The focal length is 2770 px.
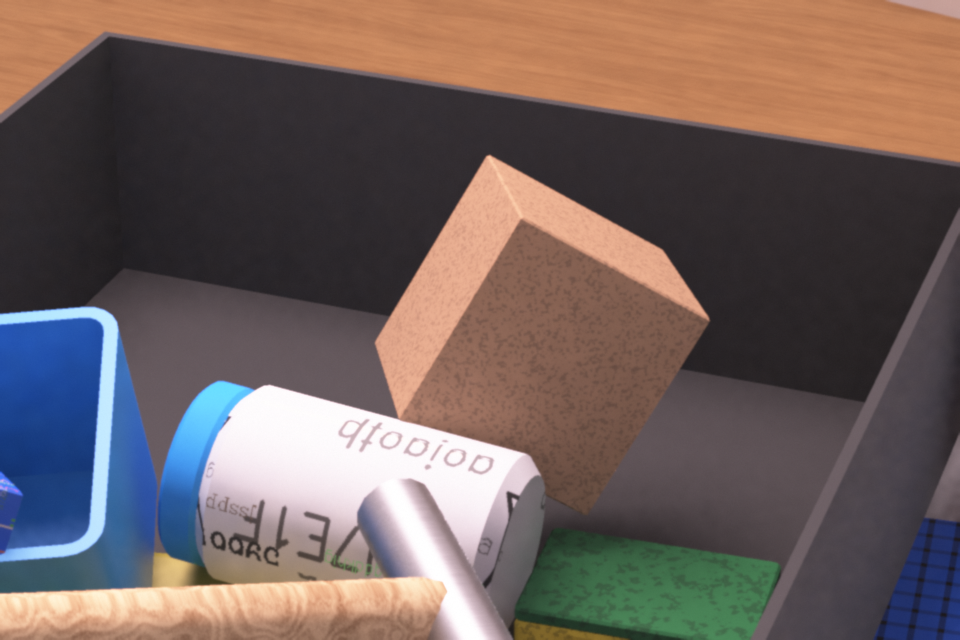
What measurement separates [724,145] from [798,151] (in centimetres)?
3.2

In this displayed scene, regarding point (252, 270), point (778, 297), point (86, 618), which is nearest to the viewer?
point (86, 618)

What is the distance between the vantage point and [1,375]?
3.318ft

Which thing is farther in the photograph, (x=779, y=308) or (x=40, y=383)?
(x=779, y=308)

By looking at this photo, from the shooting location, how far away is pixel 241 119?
1.233m

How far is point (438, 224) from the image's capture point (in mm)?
1222

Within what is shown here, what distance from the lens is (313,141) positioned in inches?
48.24

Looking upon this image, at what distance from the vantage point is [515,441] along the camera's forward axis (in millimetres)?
1008

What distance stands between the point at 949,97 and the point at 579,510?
8.092ft

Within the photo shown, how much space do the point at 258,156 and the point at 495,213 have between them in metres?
0.252

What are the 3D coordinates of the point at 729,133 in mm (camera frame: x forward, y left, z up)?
(1152, -104, 78)

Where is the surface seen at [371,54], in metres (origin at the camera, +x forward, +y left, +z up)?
(3.511, 0.138, 0.337)

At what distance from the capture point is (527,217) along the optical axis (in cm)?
98.6

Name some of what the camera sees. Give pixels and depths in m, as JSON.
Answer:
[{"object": "box", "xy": [539, 332], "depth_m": 0.996}]

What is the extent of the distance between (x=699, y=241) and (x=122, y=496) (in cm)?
32.1

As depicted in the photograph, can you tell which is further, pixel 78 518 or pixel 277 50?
pixel 277 50

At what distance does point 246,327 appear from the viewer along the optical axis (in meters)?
1.244

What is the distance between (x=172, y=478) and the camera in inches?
38.82
